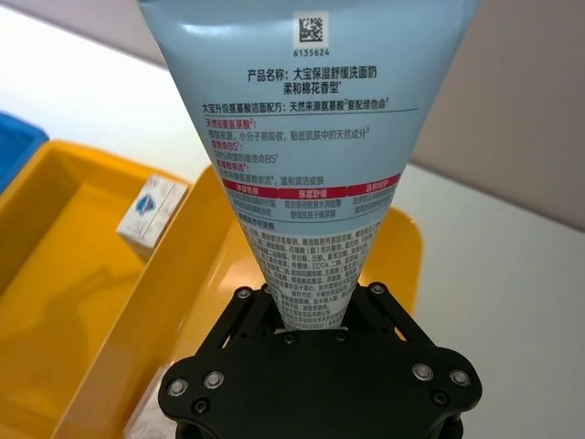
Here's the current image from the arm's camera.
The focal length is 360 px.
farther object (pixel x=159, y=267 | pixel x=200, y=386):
Pixel x=159, y=267.
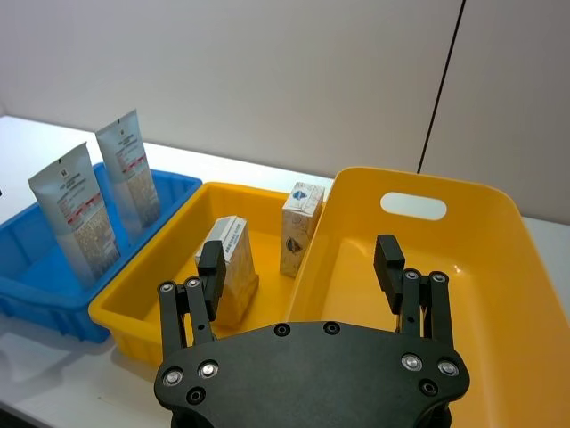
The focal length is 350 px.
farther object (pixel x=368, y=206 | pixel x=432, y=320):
Pixel x=368, y=206.
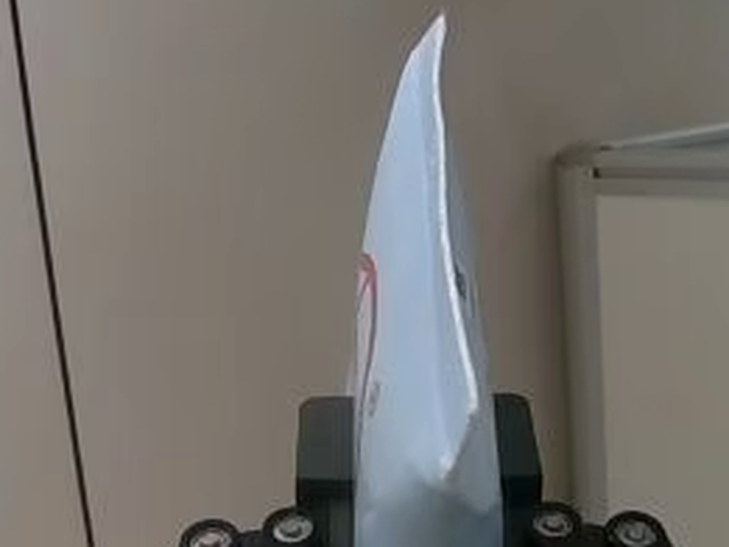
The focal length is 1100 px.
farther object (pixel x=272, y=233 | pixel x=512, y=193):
Pixel x=512, y=193.
